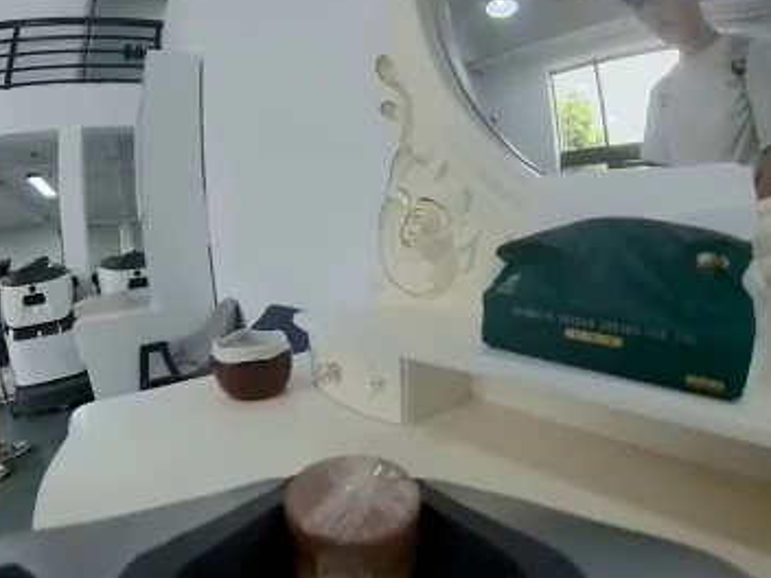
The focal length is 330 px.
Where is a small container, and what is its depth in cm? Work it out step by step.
Location: (248, 360)
Edge pixels: (213, 364), (290, 364)
Size in the image = 290 − 213 = 77 px
Real size ≈ 8.7 cm
Distance = focal length × real size / size in the image = 330 × 8.7 / 77 = 37.3 cm
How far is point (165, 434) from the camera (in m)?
0.297
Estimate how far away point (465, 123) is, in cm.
29.0
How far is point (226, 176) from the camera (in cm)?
105.0
